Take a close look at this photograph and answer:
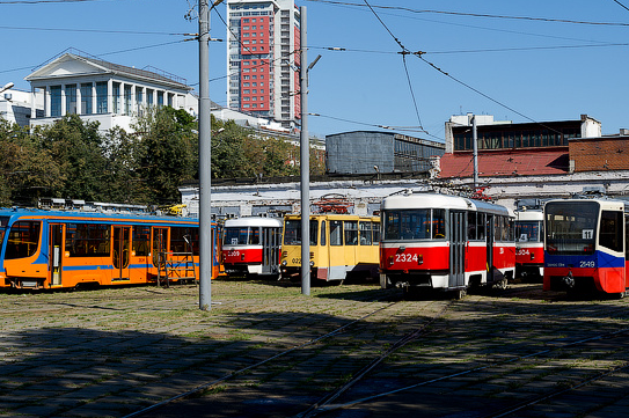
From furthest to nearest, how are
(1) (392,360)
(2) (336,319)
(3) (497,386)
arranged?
(2) (336,319)
(1) (392,360)
(3) (497,386)

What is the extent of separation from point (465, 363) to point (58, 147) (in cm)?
6424

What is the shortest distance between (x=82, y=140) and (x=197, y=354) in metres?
69.0

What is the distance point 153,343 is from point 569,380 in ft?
20.1

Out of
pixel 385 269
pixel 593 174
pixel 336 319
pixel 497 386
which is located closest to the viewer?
pixel 497 386

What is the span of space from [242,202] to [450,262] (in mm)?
33970

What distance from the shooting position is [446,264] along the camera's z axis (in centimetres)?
2232

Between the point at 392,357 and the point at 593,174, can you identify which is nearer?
the point at 392,357

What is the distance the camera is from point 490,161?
189ft

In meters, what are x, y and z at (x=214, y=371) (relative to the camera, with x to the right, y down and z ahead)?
(-1.17, 1.90, 10.40)

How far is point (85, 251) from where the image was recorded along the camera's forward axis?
27941mm

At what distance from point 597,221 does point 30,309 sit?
13.8m

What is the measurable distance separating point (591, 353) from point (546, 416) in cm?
458

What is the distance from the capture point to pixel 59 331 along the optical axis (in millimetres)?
14558

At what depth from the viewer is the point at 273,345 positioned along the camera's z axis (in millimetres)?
12844

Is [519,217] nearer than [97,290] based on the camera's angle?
No

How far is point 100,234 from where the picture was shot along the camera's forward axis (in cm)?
2844

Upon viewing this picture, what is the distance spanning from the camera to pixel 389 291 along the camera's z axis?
26.8 m

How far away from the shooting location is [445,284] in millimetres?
22364

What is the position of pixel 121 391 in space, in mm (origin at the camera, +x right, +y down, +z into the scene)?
(-1958, 1852, 8979)

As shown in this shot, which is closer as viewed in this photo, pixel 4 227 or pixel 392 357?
pixel 392 357

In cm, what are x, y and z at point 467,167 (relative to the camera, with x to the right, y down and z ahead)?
(985, -268, 5700)

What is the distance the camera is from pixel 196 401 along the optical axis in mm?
8497
